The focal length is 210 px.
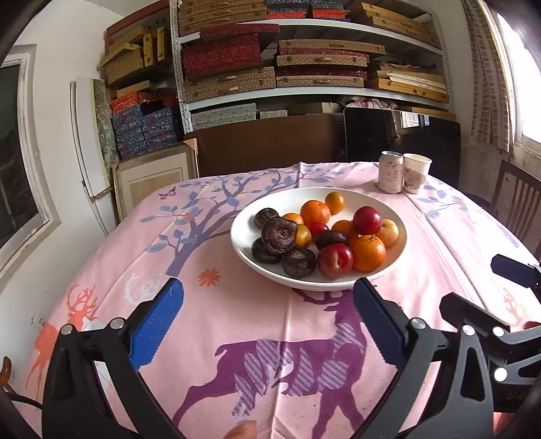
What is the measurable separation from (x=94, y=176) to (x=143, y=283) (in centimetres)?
125.9

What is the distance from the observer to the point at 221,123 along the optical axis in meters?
1.118

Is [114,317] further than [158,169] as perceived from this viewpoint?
No

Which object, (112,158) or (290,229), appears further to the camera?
(112,158)

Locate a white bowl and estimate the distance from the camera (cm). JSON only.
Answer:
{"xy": [291, 199], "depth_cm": 38.8}

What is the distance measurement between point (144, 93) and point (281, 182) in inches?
55.17

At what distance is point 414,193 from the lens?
39.9 centimetres

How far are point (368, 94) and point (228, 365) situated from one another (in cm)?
139.3

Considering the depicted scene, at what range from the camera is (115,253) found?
12.34 inches

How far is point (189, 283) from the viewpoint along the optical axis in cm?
25.3

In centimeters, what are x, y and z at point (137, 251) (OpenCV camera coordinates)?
(-23.4, 5.2, 32.0)

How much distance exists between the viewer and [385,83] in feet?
2.886

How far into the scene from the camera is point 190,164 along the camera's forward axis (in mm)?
1108

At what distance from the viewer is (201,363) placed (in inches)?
6.20

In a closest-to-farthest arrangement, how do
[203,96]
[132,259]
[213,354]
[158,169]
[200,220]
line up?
[213,354] < [132,259] < [200,220] < [203,96] < [158,169]

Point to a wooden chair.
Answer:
(517, 206)

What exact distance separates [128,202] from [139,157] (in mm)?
307

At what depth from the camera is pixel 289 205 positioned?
0.382 meters

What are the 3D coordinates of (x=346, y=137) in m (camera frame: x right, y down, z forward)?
(0.428, -0.466, 1.013)
